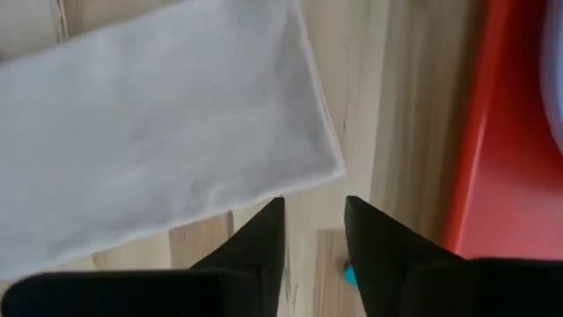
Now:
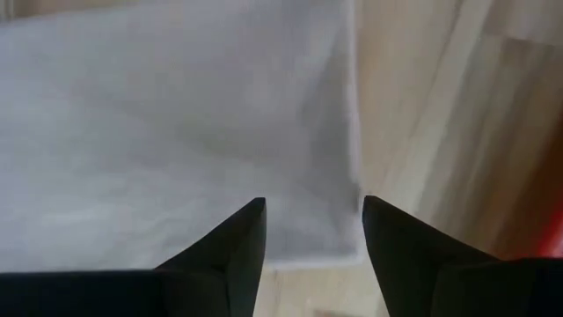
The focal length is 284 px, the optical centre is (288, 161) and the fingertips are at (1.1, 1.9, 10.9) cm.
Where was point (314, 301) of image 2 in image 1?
[315, 222]
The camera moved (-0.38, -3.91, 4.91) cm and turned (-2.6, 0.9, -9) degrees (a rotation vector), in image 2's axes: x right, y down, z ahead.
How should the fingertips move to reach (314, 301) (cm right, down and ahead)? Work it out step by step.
Same point in image 1: (315, 222)
Lens distortion: small
With the camera's turn undone = (315, 222) rotated by (2.6, -0.9, 9) degrees = (302, 212)
Shift in y = 212 − 301 = -89 px
Pixels from centre = 212 − 161 = 51 px
Depth = (focal length × move down − pixels from centre × move ahead) ÷ shift = (284 × (-3.91) − 51 × 4.91) ÷ (-89) = (-1110.44 − 250.41) ÷ (-89) = -1360.85 ÷ (-89) = 15.3 cm
Right of the camera = (x − centre x) × depth ÷ focal length = (314 − 288) × 15.3 ÷ 284 = 1.4 cm
Down from the camera = (y − centre y) × depth ÷ focal length = (301 − 161) × 15.3 ÷ 284 = 7.5 cm
Offset = (right, down, depth) − fingertips = (1.4, 7.5, 15.3) − (1.1, 1.9, 10.9) = (0.3, 5.6, 4.4) cm
Between the fingers? no
